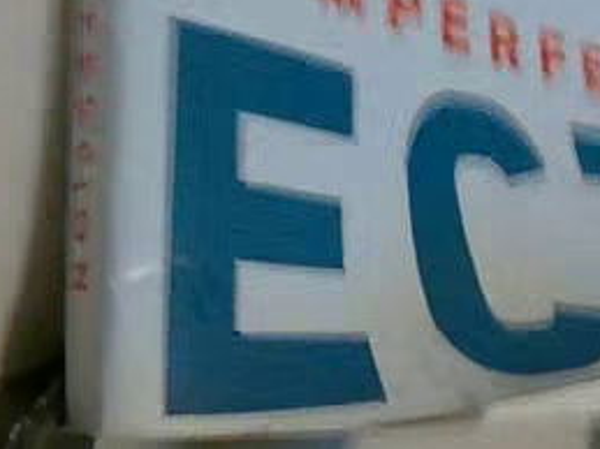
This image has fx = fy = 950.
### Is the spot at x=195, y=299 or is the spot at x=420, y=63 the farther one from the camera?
the spot at x=420, y=63

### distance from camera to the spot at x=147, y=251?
about 86 mm

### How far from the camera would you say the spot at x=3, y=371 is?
about 89 mm

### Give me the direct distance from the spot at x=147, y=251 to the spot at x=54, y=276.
about 12 mm

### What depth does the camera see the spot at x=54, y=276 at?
about 92 mm

